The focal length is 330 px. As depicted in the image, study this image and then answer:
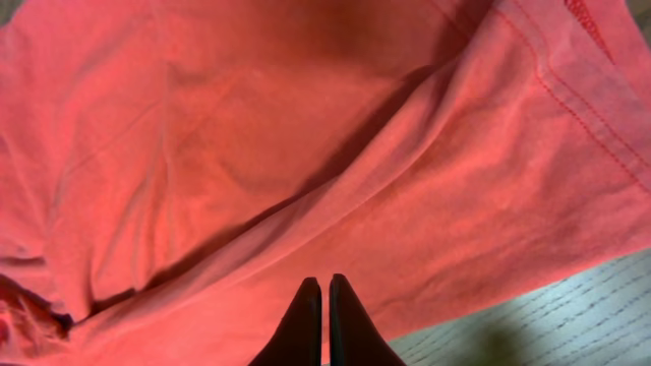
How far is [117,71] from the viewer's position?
0.216 metres

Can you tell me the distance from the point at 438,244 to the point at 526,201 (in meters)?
0.051

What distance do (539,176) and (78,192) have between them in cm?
30.0

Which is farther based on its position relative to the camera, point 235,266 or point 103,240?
point 103,240

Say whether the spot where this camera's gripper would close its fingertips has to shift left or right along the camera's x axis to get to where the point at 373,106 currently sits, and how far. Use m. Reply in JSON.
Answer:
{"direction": "right", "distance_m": 0.028}

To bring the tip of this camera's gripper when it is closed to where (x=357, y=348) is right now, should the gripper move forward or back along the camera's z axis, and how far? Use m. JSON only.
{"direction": "back", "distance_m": 0.037}

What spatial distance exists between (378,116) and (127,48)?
0.167m

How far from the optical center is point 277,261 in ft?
0.721

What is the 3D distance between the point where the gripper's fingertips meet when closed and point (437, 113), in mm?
118

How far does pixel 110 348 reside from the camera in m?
0.272

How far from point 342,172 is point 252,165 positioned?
6.0cm

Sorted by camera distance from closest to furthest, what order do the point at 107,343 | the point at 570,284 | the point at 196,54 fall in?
1. the point at 570,284
2. the point at 196,54
3. the point at 107,343

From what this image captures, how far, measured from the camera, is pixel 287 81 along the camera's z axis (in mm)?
190

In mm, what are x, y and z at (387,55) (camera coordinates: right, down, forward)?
(33, -65, 171)

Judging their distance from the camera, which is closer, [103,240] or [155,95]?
[155,95]

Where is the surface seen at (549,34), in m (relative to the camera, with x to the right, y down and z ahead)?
(0.103, -0.067, 0.148)

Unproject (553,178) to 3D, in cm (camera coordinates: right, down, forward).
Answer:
(11.6, -0.2, 16.4)

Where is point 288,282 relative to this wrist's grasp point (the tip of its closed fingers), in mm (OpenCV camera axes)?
(-23, 34, 130)

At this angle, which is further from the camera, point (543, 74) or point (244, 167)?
point (244, 167)

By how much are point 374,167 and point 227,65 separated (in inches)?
4.21

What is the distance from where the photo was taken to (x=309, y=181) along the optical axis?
20.3 centimetres

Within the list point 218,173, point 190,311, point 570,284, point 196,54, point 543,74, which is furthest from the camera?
point 190,311

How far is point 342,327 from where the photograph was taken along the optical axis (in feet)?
0.210

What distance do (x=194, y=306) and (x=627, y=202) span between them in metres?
0.269

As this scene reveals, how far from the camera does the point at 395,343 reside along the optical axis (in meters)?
0.219

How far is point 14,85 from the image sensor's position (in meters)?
0.232

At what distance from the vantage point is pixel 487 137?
6.59 inches
